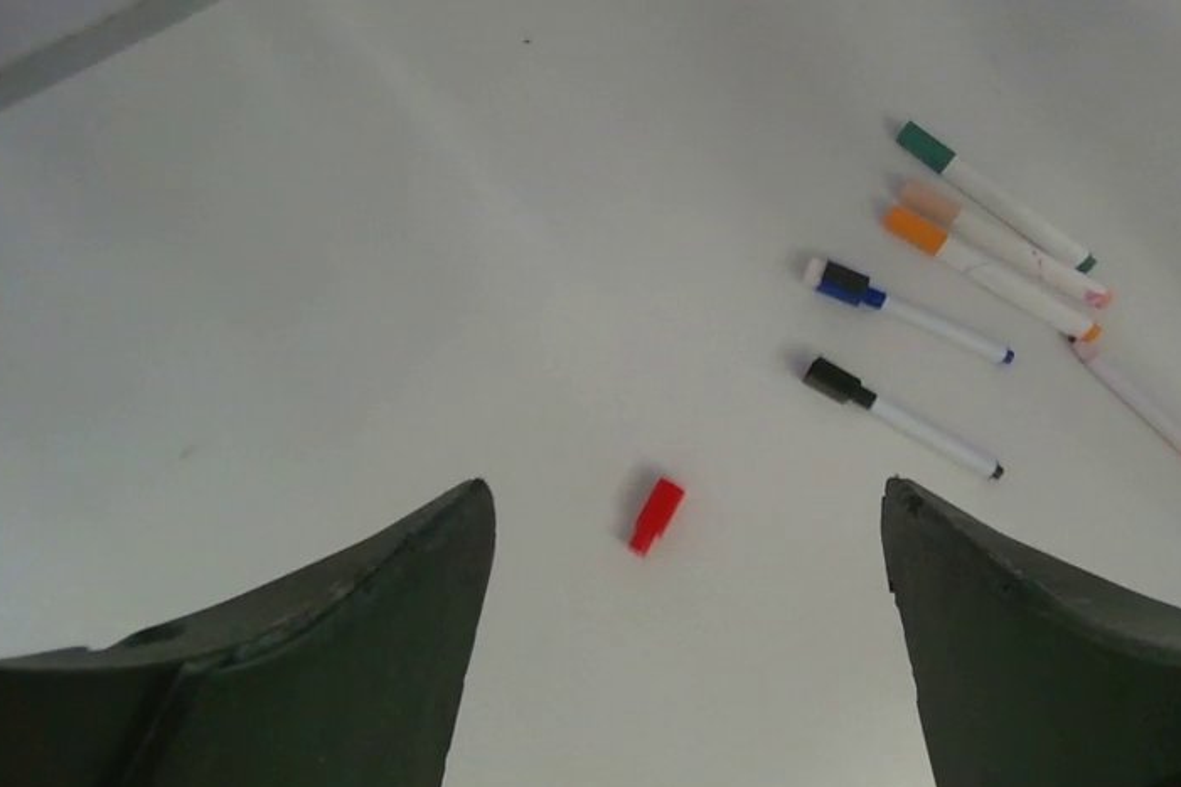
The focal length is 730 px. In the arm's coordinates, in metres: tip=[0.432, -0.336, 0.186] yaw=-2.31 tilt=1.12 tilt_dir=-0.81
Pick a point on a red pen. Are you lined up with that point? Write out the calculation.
Red pen: at (1139, 401)
Spot straight below the gripper: (634, 538)
Gap right in the picture ≈ 0.255 m
Gap up in the picture ≈ 0.069 m
Picture right, in the arm's axes = (cos(yaw), sin(yaw)) = (cos(-2.31), sin(-2.31)) = (-0.674, -0.739)
Picture up, in the arm's axes = (-sin(yaw), cos(yaw)) = (0.739, -0.674)
Move = gap right × picture right + gap up × picture up = 0.255 × (-0.674, -0.739) + 0.069 × (0.739, -0.674) = (-0.121, -0.235) m
New position = tip + move = (0.432, -0.336) + (-0.121, -0.235) = (0.311, -0.571) m
Length of the move = √((-0.121)² + (-0.235)²) = 0.264 m
Lined up (within 0.02 m)? 0.264 ≥ 0.02, so no
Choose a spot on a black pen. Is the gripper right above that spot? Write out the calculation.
Black pen: at (900, 420)
Spot straight below the gripper: (634, 538)
Gap right in the picture ≈ 0.126 m
Gap up in the picture ≈ 0.055 m
Picture right, in the arm's axes = (cos(yaw), sin(yaw)) = (cos(-2.31), sin(-2.31)) = (-0.674, -0.739)
Picture up, in the arm's axes = (-sin(yaw), cos(yaw)) = (0.739, -0.674)
Move = gap right × picture right + gap up × picture up = 0.126 × (-0.674, -0.739) + 0.055 × (0.739, -0.674) = (-0.044, -0.130) m
New position = tip + move = (0.432, -0.336) + (-0.044, -0.130) = (0.388, -0.466) m
Length of the move = √((-0.044)² + (-0.130)²) = 0.137 m
Lined up (within 0.02 m)? 0.137 ≥ 0.02, so no
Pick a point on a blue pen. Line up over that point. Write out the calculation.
Blue pen: at (905, 309)
Spot straight below the gripper: (634, 538)
Gap right in the picture ≈ 0.130 m
Gap up in the picture ≈ 0.111 m
Picture right, in the arm's axes = (cos(yaw), sin(yaw)) = (cos(-2.31), sin(-2.31)) = (-0.674, -0.739)
Picture up, in the arm's axes = (-sin(yaw), cos(yaw)) = (0.739, -0.674)
Move = gap right × picture right + gap up × picture up = 0.130 × (-0.674, -0.739) + 0.111 × (0.739, -0.674) = (-0.006, -0.171) m
New position = tip + move = (0.432, -0.336) + (-0.006, -0.171) = (0.426, -0.507) m
Length of the move = √((-0.006)² + (-0.171)²) = 0.171 m
Lined up to begin with (within 0.02 m)? 0.171 ≥ 0.02, so no
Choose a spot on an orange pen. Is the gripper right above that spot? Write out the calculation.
Orange pen: at (988, 273)
Spot straight below the gripper: (634, 538)
Gap right in the picture ≈ 0.175 m
Gap up in the picture ≈ 0.131 m
Picture right, in the arm's axes = (cos(yaw), sin(yaw)) = (cos(-2.31), sin(-2.31)) = (-0.674, -0.739)
Picture up, in the arm's axes = (-sin(yaw), cos(yaw)) = (0.739, -0.674)
Move = gap right × picture right + gap up × picture up = 0.175 × (-0.674, -0.739) + 0.131 × (0.739, -0.674) = (-0.021, -0.218) m
New position = tip + move = (0.432, -0.336) + (-0.021, -0.218) = (0.411, -0.554) m
Length of the move = √((-0.021)² + (-0.218)²) = 0.219 m
Lined up (within 0.02 m)? 0.219 ≥ 0.02, so no
